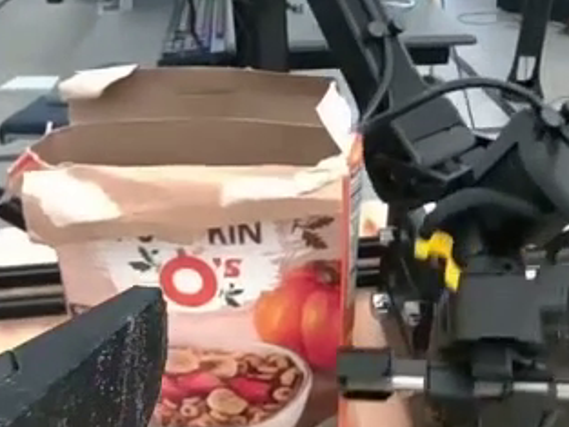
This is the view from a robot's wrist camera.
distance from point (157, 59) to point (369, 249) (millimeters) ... 675
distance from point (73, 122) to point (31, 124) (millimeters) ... 1476
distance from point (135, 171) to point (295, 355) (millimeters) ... 170
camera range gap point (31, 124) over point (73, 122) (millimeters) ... 1339
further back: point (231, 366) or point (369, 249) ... point (369, 249)
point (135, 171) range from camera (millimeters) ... 344
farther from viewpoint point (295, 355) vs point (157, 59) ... point (157, 59)
